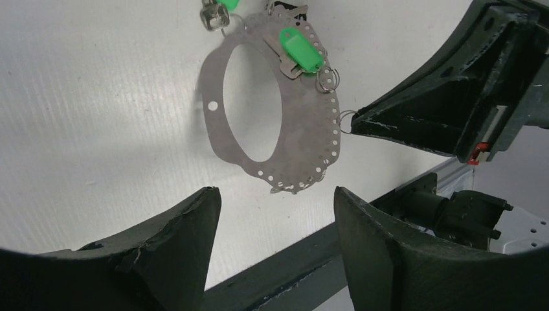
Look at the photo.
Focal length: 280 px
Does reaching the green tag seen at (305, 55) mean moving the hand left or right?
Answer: right
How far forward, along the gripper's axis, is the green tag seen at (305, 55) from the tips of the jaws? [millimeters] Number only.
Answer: 141
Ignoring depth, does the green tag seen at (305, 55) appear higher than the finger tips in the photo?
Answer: yes
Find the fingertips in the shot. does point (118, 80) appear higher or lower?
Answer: higher
